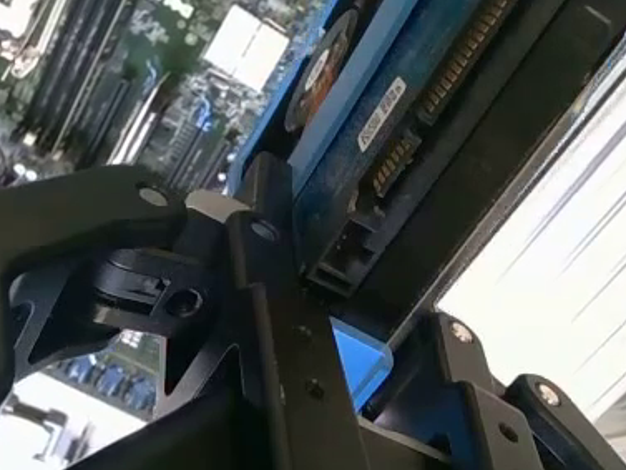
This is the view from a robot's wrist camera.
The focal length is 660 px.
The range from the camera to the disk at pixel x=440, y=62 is 10.5cm.
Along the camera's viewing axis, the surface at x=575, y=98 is 10.1cm out.
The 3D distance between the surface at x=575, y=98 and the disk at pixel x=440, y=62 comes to 2.1cm.
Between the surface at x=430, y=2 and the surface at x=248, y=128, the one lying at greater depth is the surface at x=248, y=128.
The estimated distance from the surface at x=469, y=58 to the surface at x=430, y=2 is 2.2cm.
